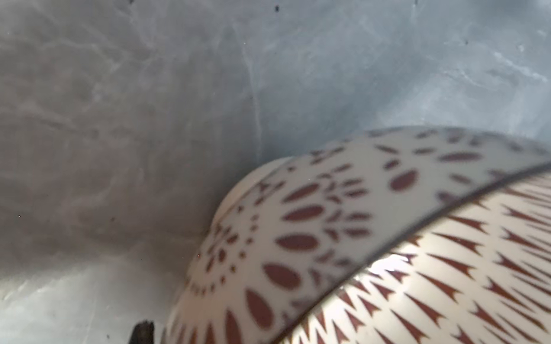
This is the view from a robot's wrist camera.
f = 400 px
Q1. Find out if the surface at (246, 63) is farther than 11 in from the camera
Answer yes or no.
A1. No.

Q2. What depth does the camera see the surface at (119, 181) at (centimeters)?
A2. 10.0 cm.

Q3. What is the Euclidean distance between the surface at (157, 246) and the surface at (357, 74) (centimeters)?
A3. 8.5 cm.

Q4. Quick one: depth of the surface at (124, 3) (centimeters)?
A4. 8.4 cm.

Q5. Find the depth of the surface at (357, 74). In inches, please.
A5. 5.6 in.

